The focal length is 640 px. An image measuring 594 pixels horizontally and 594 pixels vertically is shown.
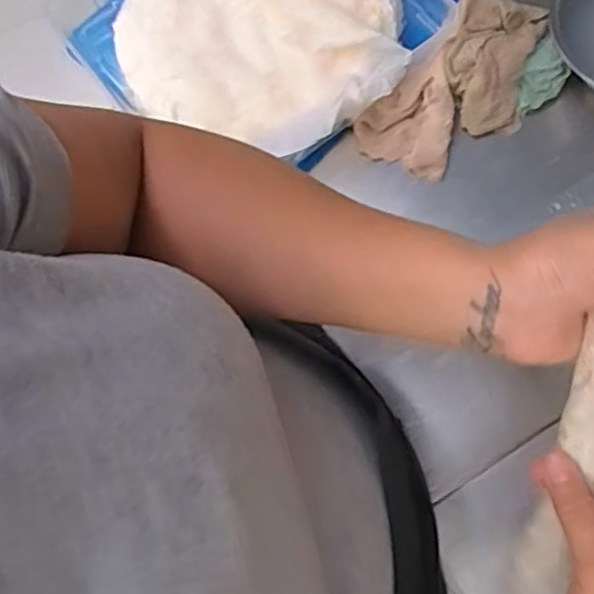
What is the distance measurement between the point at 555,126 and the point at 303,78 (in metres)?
0.237

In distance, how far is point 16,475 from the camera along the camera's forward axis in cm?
17.5

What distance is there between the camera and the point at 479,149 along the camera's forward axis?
558mm

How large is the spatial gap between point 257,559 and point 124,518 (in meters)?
0.046

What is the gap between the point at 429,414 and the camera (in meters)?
0.517

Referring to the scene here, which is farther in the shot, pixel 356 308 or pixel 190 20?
pixel 190 20

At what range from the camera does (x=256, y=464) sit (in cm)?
22.7

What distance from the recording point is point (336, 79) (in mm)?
554

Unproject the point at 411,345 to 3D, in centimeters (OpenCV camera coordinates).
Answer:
(10.0, 3.8, 53.4)

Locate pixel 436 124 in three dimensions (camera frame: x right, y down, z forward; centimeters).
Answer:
(12.8, -15.7, 55.1)

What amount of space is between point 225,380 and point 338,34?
422 millimetres

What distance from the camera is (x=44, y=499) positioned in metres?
0.181

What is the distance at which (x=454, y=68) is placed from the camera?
21.32 inches

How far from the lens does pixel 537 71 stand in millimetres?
536

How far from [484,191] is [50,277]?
1.461ft

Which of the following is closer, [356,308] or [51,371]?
[51,371]

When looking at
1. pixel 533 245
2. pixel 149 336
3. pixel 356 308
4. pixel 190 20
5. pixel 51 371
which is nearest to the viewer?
pixel 51 371

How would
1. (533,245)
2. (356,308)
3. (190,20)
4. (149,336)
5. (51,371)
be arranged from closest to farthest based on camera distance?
(51,371) → (149,336) → (533,245) → (356,308) → (190,20)

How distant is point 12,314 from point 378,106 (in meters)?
0.443

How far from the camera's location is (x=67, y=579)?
184mm

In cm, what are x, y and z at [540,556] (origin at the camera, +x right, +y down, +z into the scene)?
(14.1, 14.4, 36.4)

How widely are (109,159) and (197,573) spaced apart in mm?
202

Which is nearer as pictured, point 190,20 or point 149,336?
point 149,336
